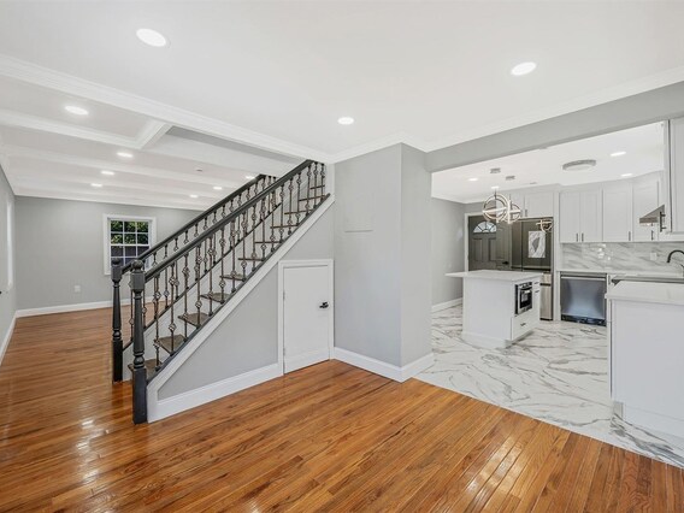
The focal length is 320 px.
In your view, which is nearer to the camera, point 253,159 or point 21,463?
point 21,463

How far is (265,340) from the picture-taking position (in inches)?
139

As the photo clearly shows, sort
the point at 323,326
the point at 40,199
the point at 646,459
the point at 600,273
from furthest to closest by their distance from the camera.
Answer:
the point at 40,199, the point at 600,273, the point at 323,326, the point at 646,459

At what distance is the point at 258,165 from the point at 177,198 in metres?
4.03

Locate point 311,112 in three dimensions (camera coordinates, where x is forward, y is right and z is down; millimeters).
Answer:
(2911, -271, -1289)

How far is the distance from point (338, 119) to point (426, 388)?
2817mm

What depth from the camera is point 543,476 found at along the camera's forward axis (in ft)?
6.68

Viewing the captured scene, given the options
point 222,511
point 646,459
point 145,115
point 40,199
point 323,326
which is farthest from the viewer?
point 40,199

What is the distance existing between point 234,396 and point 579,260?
662 cm

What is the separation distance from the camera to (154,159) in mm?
4306

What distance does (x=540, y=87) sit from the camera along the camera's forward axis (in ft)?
7.98

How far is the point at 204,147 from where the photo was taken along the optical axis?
399cm

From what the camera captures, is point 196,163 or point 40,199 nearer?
point 196,163

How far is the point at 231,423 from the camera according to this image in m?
2.70

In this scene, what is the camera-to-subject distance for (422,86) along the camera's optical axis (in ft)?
8.00

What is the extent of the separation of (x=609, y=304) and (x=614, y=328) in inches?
8.1

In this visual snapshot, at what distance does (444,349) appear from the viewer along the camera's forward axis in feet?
14.9

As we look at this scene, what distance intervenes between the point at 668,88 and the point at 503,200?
2899mm

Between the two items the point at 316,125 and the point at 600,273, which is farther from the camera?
the point at 600,273

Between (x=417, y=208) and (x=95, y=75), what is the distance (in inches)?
121

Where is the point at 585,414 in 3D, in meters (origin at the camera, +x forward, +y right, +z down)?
(2.76, 2.10, 1.36)

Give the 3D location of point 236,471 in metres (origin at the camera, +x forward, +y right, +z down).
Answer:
(2.12, -0.68, 1.40)

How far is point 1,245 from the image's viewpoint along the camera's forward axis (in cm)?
439
